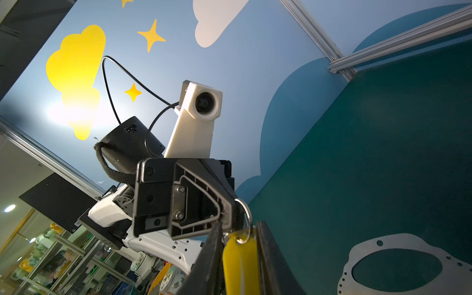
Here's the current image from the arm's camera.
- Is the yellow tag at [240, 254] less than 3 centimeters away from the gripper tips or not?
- yes
